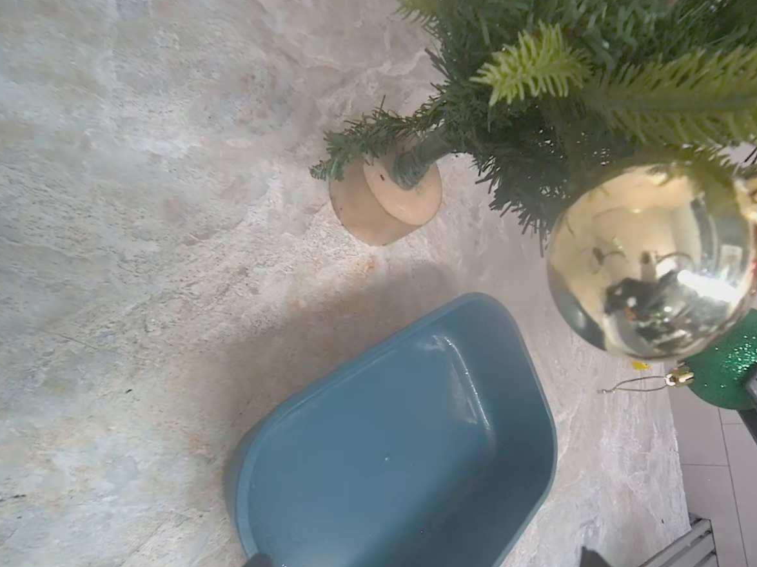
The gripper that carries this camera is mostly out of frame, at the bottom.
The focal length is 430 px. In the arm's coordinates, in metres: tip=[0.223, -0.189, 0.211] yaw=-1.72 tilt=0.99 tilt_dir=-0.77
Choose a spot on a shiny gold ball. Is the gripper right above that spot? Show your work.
Shiny gold ball: pixel (654, 261)
Spot straight below the gripper: (229, 508)
Gap right in the picture: about 0.043 m
Gap up in the picture: about 0.066 m
Picture right, in the arm's axes = (cos(yaw), sin(yaw)) = (cos(-1.72), sin(-1.72)) = (-0.149, -0.989)
Picture up, in the arm's axes = (-sin(yaw), cos(yaw)) = (0.989, -0.149)
Move = gap right * picture right + gap up * picture up = 0.043 * (-0.149, -0.989) + 0.066 * (0.989, -0.149) = (0.059, -0.052) m
Target = tip + move = (0.223, -0.189) + (0.059, -0.052) = (0.282, -0.241) m
Length of the move = sqrt(0.059^2 + (-0.052)^2) = 0.079 m
Lined up (within 0.02 m)? 0.079 >= 0.02, so no
